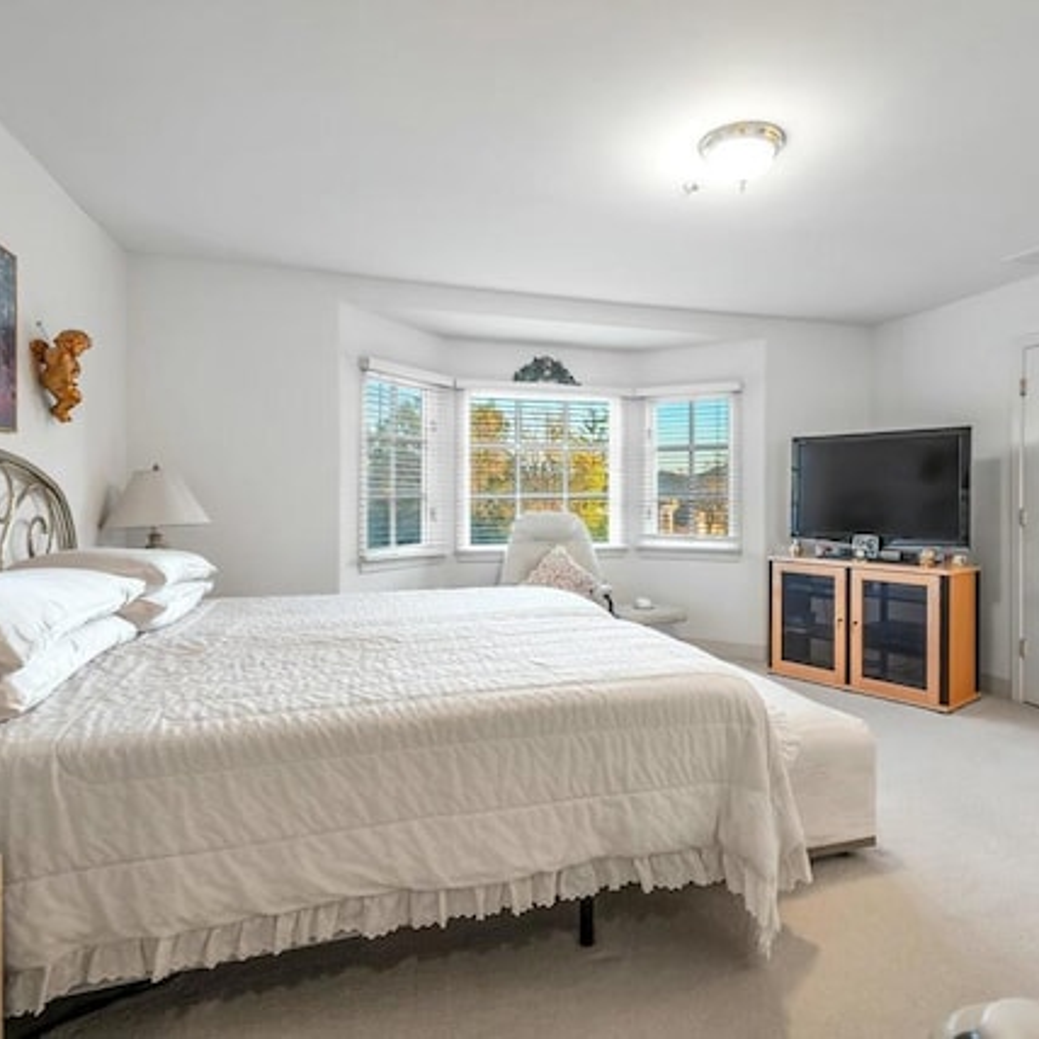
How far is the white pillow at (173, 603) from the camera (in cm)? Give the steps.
Opposite edges: (128, 621), (212, 582)
Real size ~ 32.9 cm
Size in pixels = sqrt((212 - 128)**2 + (621 - 582)**2) = 93 px
Focal length ~ 660 px
Distance from the camera = focal length * real size / size in pixels = 660 * 32.9 / 93 = 233.5 cm
